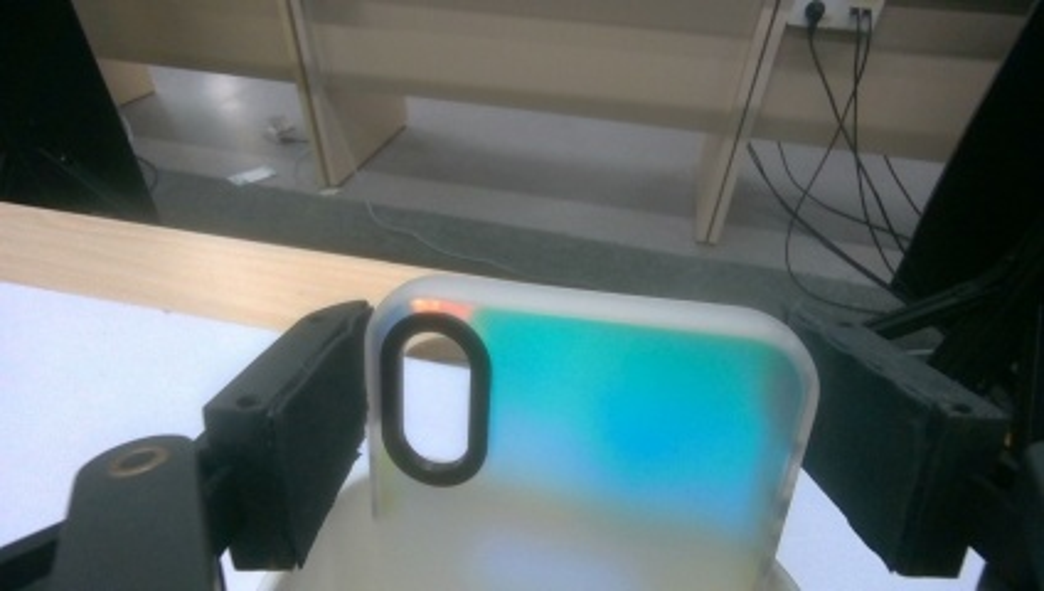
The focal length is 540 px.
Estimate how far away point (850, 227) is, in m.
1.591
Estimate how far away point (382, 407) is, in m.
0.085
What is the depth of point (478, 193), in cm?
172.9
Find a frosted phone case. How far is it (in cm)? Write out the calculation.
Location: (619, 486)
Opposite edges: (370, 434), (806, 434)
Span in the image = 806 - 370 = 436 px
Actual span ≈ 6.7 cm
Depth = focal length * actual span / span in the image = 540 * 6.7 / 436 = 8.3 cm
